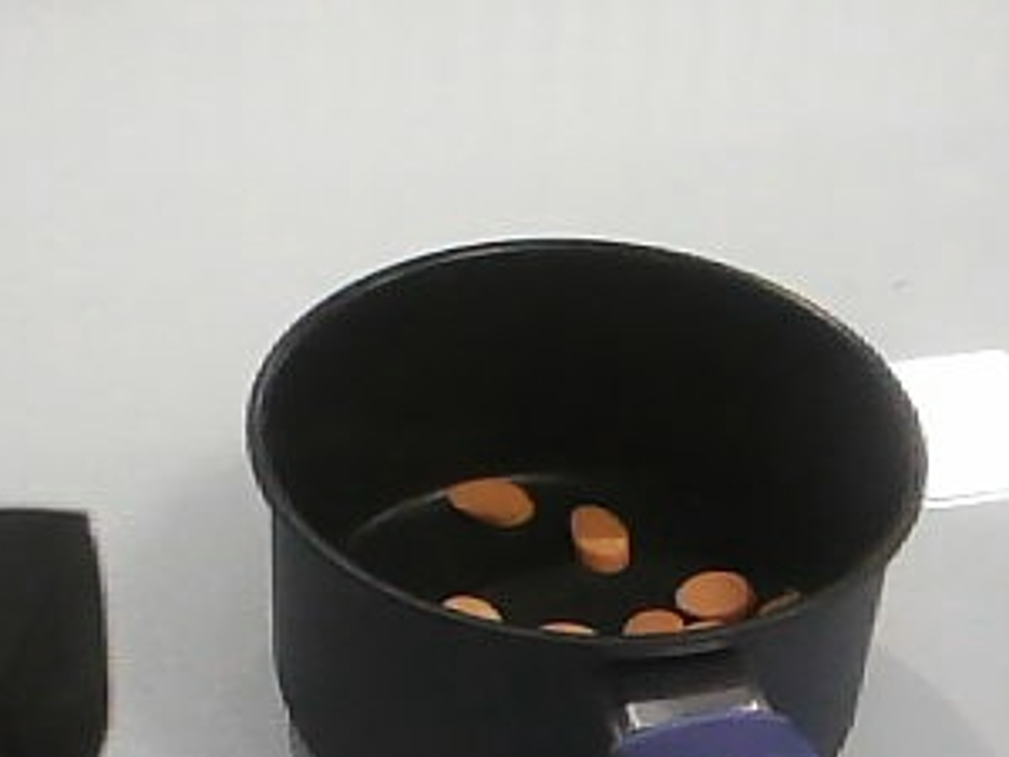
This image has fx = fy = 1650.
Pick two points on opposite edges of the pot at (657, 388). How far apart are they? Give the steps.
Real size ≈ 13.8 cm
Opposite edges: (306, 743), (863, 670)
Size in pixels = √((863 - 306)² + (743 - 670)²) = 562 px
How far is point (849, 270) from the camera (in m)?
0.659
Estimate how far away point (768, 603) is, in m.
0.474
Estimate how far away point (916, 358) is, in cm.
60.5
